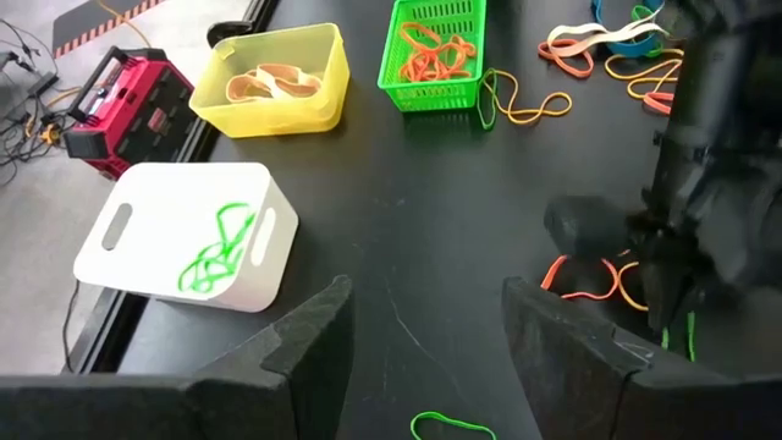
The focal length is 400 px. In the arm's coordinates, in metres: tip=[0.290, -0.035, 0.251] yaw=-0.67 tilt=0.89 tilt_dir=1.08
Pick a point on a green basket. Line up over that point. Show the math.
Green basket: at (422, 95)
Spot straight below the gripper: (474, 395)
Offset right in the image ~ -0.025 m
Offset up in the image ~ 0.308 m
Image right, in the arm's axes = (cos(yaw), sin(yaw)) = (cos(-0.67), sin(-0.67)) = (0.784, -0.621)
Image up, in the arm's axes = (-sin(yaw), cos(yaw)) = (0.621, 0.784)
Move = offset right * image right + offset up * image up = -0.025 * (0.784, -0.621) + 0.308 * (0.621, 0.784) = (0.172, 0.257) m
Goal = tip + move = (0.290, -0.035) + (0.172, 0.257) = (0.462, 0.222) m
Distance to move = sqrt(0.172**2 + 0.257**2) = 0.309 m
Lined up before the move (within 0.02 m)? 0.309 >= 0.02, so no
